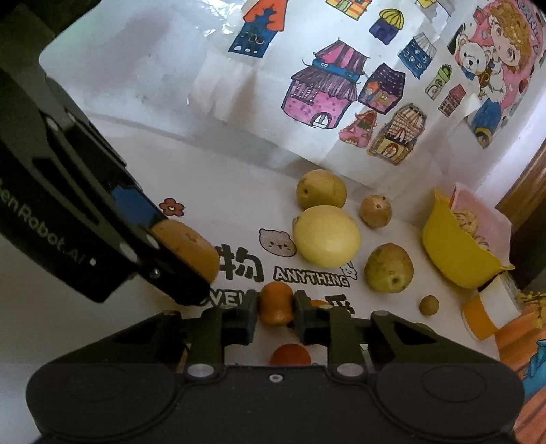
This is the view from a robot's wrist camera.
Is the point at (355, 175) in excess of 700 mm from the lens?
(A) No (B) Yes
A
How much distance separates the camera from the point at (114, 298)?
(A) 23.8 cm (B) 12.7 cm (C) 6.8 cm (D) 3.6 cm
B
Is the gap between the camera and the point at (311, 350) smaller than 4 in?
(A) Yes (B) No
B
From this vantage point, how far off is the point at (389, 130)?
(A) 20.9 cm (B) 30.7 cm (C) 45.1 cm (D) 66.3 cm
B
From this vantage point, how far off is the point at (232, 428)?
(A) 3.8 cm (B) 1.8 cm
A
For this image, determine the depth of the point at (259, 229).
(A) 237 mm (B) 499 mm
A
